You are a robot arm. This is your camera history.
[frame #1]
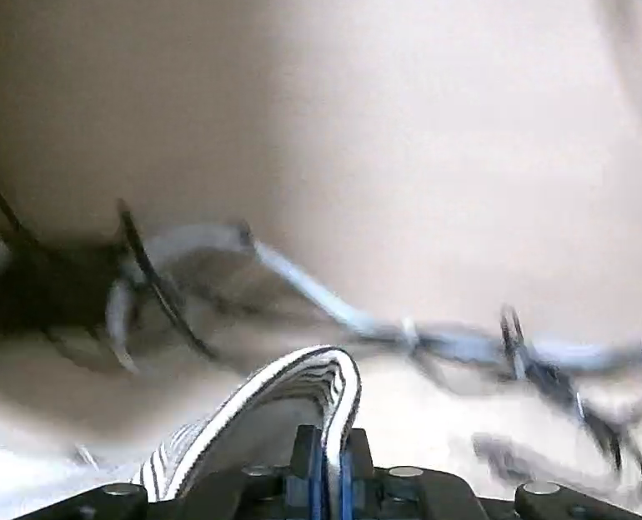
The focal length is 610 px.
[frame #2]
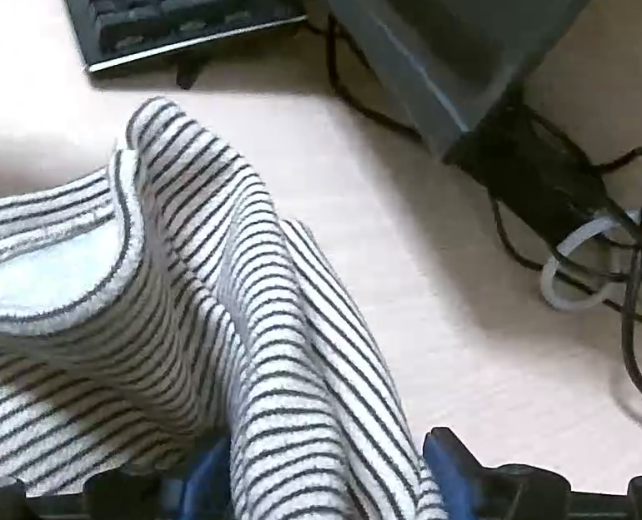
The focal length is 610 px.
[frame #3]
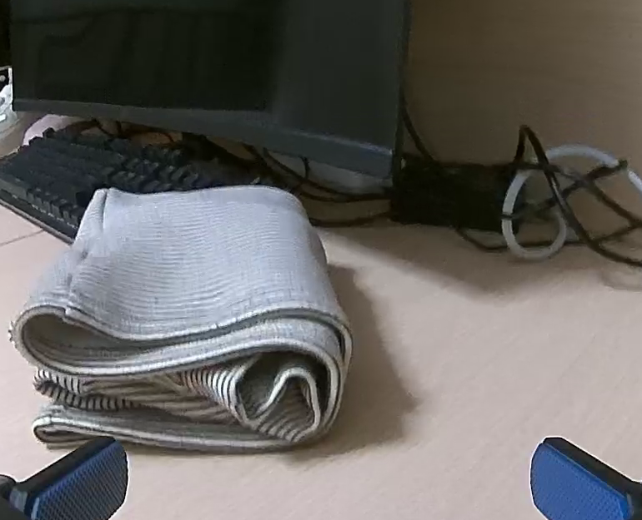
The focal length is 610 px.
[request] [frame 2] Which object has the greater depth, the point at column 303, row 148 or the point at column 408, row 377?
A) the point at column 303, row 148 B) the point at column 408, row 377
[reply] A)
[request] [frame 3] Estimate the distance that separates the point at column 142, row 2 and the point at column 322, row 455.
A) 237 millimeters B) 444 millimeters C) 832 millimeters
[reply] B)
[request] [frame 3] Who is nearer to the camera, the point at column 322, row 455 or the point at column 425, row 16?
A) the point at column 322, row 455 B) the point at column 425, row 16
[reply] A)
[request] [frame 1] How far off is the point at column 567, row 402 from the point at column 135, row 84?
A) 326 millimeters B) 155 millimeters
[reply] A)
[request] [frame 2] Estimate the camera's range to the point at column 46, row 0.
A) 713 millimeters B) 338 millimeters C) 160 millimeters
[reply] B)
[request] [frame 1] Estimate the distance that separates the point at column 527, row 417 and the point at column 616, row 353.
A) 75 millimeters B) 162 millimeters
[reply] A)
